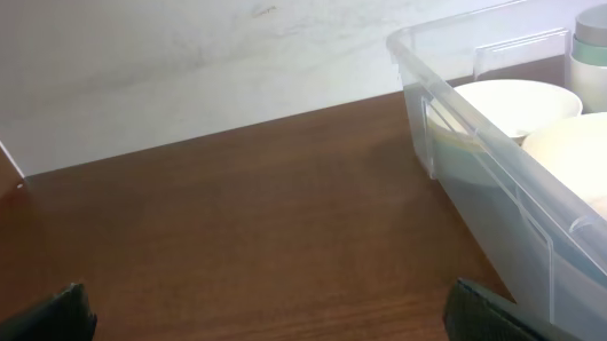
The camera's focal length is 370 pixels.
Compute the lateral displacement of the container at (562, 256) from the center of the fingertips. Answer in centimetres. 13.2 cm right.
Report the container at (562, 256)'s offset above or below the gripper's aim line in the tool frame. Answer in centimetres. 3.6 cm down.
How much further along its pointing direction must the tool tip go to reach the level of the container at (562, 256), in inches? 2.4 in.
